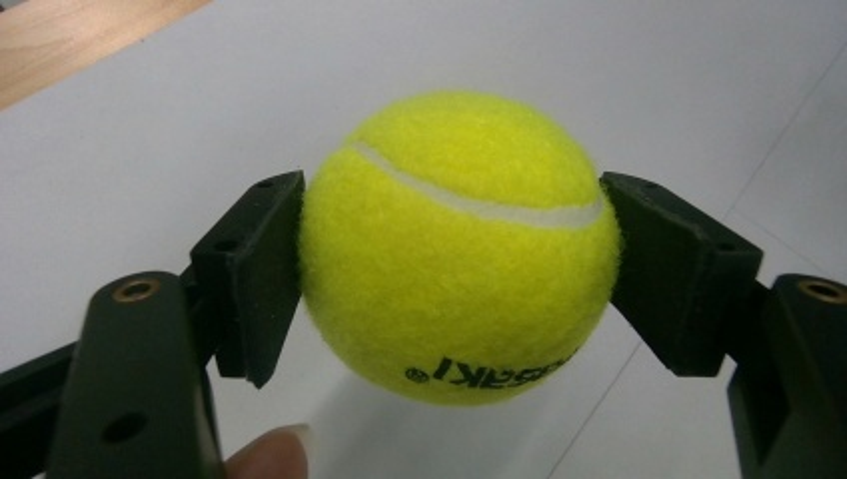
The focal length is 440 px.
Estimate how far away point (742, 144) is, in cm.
24.5
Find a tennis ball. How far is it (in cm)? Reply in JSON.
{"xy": [460, 234], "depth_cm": 7.8}
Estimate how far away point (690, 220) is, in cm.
8.4
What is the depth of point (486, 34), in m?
0.263
